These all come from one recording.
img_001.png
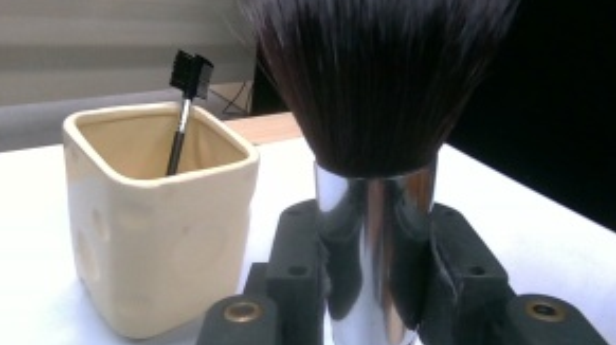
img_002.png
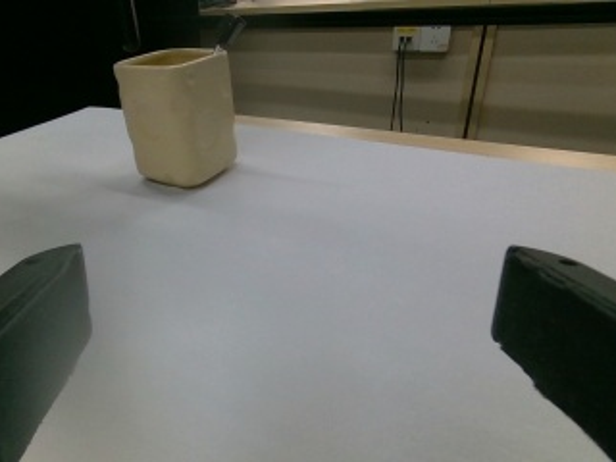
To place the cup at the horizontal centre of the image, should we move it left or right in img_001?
right
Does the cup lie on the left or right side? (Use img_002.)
left
